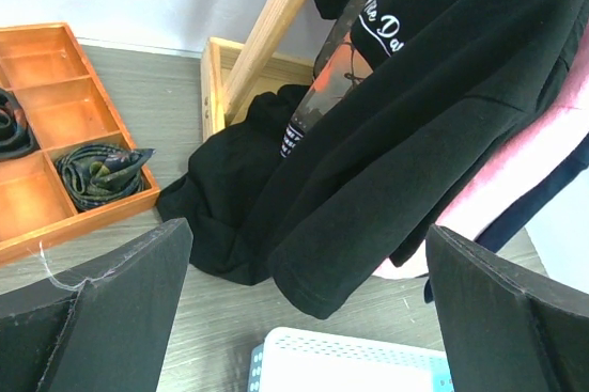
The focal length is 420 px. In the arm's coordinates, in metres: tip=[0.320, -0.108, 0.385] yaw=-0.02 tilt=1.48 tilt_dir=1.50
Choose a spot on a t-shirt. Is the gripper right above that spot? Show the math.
T-shirt: pixel (466, 33)
Spot straight below the gripper: (150, 374)
Error right in the picture ≈ 0.096 m
Error up in the picture ≈ 0.143 m
Picture right, in the arm's axes = (cos(yaw), sin(yaw)) = (cos(-0.02), sin(-0.02)) = (1.000, -0.020)
Picture up, in the arm's axes = (-sin(yaw), cos(yaw)) = (0.020, 1.000)
Move = error right * picture right + error up * picture up = 0.096 * (1.000, -0.020) + 0.143 * (0.020, 1.000) = (0.099, 0.141) m
Target = tip + move = (0.320, -0.108) + (0.099, 0.141) = (0.419, 0.033) m
Length of the move = sqrt(0.099^2 + 0.141^2) = 0.172 m
Lined up (within 0.02 m)? 0.172 >= 0.02, so no
